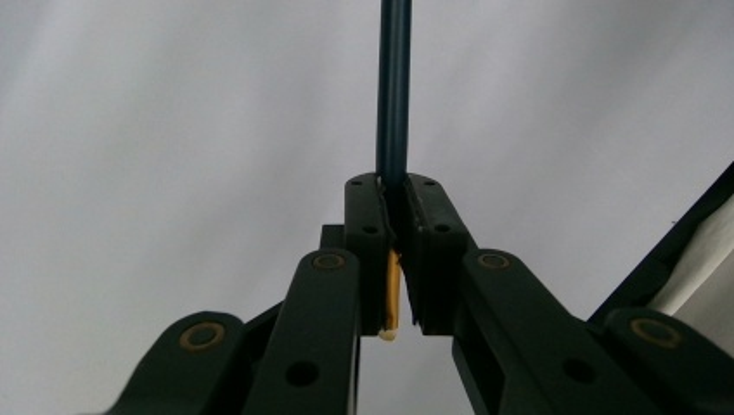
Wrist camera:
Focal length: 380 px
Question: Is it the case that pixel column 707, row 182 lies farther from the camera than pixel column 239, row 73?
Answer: yes

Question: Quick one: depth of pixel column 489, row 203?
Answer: The camera is 16.6 cm from pixel column 489, row 203.

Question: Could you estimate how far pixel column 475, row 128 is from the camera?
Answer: About 15.6 cm.

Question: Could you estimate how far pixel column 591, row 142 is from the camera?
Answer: It's 16.4 cm away.

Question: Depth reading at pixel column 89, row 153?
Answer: 14.3 cm or so.

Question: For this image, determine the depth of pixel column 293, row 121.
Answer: The camera is 14.8 cm from pixel column 293, row 121.

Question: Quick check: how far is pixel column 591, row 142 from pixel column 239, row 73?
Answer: Just about 14.9 cm.

